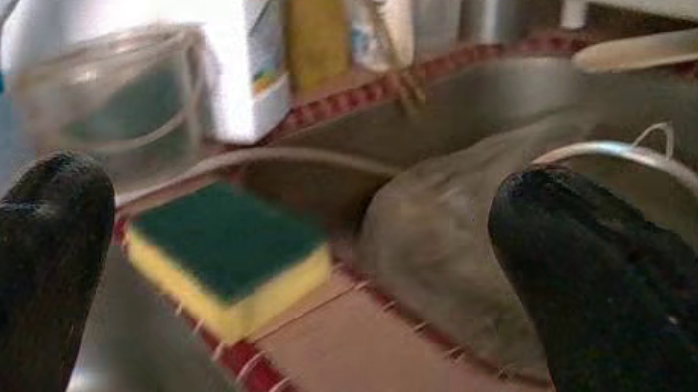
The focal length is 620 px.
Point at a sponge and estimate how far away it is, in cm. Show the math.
Pixel: (232, 255)
Edge pixels: (183, 305), (267, 205)
Size in pixels = sqrt((267 - 183)^2 + (305 - 205)^2) = 131 px
True size ≈ 7.2 cm
Depth = focal length * true size / size in pixels = 620 * 7.2 / 131 = 34.1 cm
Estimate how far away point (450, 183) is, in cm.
56.0
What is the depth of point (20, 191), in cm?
8.5
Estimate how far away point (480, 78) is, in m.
0.623
